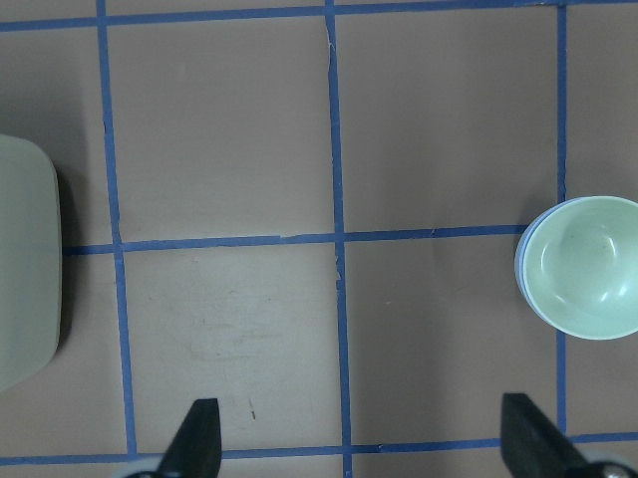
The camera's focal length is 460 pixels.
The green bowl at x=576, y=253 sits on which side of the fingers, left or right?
right
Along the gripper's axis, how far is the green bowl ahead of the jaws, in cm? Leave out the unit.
33.5
